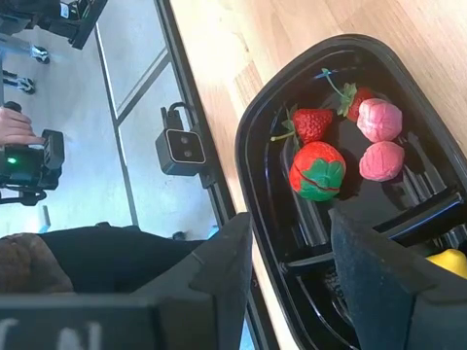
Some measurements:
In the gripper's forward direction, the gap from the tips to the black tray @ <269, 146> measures 18.4 cm.
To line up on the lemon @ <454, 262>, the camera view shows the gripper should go down.
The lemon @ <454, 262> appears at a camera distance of 18.1 cm.
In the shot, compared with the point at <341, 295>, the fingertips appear higher.
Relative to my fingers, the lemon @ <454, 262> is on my right.
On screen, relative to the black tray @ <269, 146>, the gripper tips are lower.
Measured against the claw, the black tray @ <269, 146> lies left.
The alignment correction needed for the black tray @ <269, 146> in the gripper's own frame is 1.0 cm to the left and 2.1 cm down.
